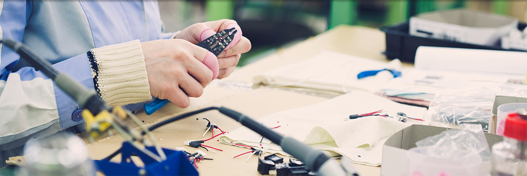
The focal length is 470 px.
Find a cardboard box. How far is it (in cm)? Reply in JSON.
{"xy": [463, 26], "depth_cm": 124.1}
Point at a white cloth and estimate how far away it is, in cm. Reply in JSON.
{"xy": [333, 123], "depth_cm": 67.2}
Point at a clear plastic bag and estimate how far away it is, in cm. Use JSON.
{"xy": [458, 144], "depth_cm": 51.8}
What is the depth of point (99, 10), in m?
0.769
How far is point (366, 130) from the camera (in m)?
0.673
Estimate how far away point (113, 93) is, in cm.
68.5
